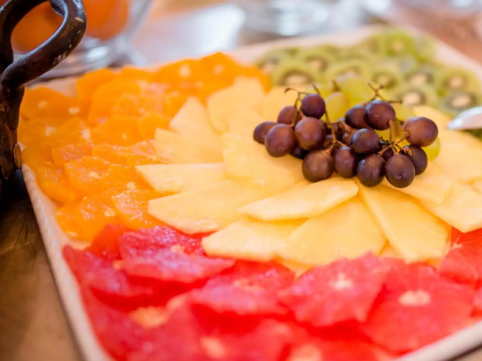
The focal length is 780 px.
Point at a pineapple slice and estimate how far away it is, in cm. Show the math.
Position in the image: (205, 206)
Opposite edges: (154, 216), (268, 192)
Apparent span = sqrt((268 - 154)**2 + (216 - 192)**2) = 116 px
Real span ~ 7.6 cm
Distance = focal length * real span / apparent span = 780 * 7.6 / 116 = 51.1 cm
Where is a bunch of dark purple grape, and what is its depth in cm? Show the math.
Position in the image: (350, 141)
Opposite edges: (254, 131), (426, 154)
Apparent span = sqrt((426 - 254)**2 + (154 - 131)**2) = 174 px
Real span ~ 11.9 cm
Distance = focal length * real span / apparent span = 780 * 11.9 / 174 = 53.3 cm
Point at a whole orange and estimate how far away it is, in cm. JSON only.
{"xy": [98, 0], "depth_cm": 65.5}
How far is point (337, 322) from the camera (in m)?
0.430
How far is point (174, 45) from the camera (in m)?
0.817
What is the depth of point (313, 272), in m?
0.463
